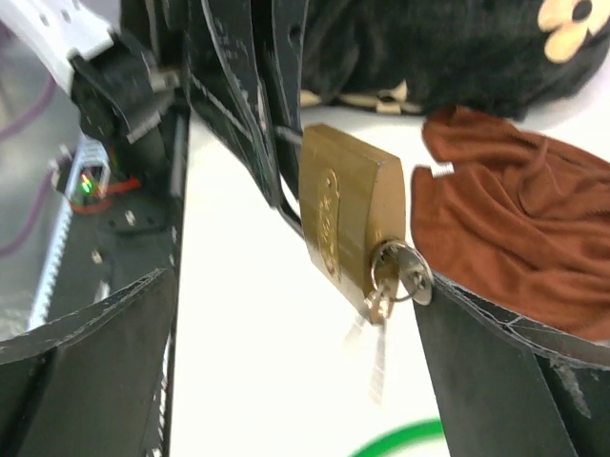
[request] Please report the distance between the lens and the surface at (70,300). In m, please. Leave out the unit.
[reply] 0.383
[request] Please report the distance between the lens and the surface at (95,101). In m, please. Leave out the unit.
[reply] 0.361
[request] Please report the distance between the lens and the surface at (86,125). In m, please. Leave out the unit.
[reply] 0.390
[request] Please report the distance between the lens and the surface at (490,145). In m, please. Leave out the unit.
[reply] 0.517
